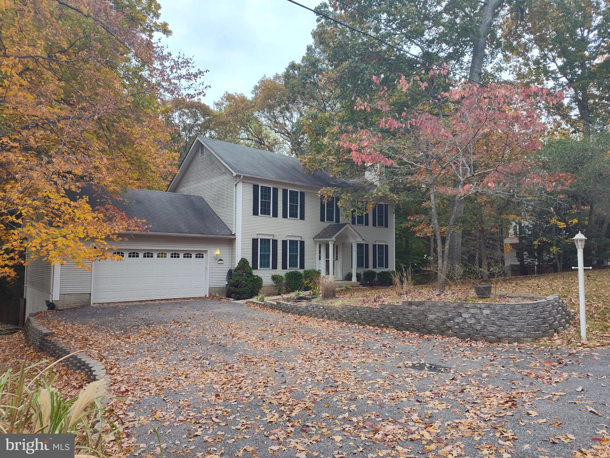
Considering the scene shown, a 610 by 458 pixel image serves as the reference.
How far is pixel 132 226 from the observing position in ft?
37.1

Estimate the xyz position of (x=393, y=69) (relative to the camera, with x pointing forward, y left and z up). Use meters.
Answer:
(17.25, -4.01, 7.25)

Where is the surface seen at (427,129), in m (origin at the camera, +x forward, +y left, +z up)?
(10.68, -3.47, 2.80)

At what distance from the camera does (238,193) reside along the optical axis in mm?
17000

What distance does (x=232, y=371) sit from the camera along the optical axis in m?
6.35

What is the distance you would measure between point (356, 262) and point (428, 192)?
5.44m

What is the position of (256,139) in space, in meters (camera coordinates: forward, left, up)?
(31.55, 4.08, 7.48)

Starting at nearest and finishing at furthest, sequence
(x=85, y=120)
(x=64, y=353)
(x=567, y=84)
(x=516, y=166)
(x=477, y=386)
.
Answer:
(x=477, y=386)
(x=64, y=353)
(x=85, y=120)
(x=516, y=166)
(x=567, y=84)

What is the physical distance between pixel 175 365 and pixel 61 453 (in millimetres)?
5152

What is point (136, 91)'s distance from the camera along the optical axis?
37.6ft

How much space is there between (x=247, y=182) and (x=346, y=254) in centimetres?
701

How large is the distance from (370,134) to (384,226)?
11.0m

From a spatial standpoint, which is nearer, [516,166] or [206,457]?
[206,457]

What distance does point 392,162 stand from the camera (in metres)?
11.4

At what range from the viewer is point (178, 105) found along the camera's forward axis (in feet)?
90.3

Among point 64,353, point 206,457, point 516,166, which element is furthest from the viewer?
point 516,166

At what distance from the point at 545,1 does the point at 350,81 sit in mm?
9127

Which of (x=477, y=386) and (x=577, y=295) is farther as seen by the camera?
(x=577, y=295)

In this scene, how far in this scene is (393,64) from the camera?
1711 centimetres

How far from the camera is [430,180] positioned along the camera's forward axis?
1139cm

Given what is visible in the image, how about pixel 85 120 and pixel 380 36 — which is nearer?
pixel 85 120

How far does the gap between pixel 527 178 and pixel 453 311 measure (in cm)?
628

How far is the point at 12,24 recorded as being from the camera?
827cm
